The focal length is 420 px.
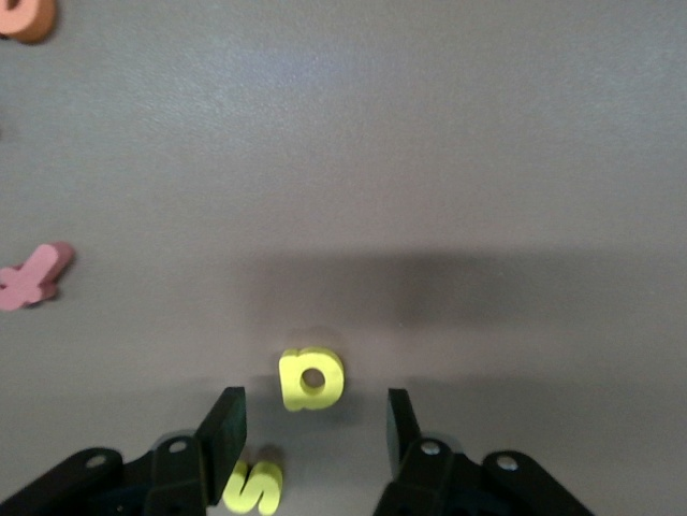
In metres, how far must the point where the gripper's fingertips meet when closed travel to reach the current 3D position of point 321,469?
0.039

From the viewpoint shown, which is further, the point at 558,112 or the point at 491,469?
the point at 558,112

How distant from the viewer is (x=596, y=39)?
0.511 ft

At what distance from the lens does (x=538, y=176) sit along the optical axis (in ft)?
0.537

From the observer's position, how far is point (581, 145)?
0.162 meters

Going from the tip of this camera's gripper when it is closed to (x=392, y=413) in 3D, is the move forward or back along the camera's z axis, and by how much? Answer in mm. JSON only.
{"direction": "back", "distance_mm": 26}

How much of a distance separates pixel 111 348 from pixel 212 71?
12.0cm

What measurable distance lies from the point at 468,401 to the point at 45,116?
206 millimetres

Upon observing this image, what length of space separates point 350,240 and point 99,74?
0.374ft

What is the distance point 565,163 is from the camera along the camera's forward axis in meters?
0.163

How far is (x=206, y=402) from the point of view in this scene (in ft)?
0.584

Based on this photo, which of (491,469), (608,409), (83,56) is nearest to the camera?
(491,469)

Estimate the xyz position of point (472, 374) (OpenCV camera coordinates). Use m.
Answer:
(0.054, 0.049, 0.177)

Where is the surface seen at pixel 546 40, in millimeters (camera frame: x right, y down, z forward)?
(76, -83, 156)

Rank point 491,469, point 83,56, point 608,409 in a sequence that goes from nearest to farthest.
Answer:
point 491,469 < point 83,56 < point 608,409

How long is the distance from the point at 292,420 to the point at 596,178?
0.161 metres

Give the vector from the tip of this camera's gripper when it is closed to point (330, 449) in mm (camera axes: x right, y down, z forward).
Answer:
(4, 24, 19)

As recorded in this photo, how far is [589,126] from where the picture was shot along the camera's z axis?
16.1 cm

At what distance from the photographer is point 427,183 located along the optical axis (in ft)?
0.537

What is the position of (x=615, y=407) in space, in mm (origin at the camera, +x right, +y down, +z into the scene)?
(118, 65, 180)

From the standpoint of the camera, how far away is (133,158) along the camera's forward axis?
161 millimetres

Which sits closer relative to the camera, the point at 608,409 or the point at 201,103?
the point at 201,103

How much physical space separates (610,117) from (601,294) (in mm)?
71

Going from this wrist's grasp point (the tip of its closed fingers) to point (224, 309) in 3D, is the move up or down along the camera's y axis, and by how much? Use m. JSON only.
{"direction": "up", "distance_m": 0.039}

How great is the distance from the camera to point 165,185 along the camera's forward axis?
0.163m

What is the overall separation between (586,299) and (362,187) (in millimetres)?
104
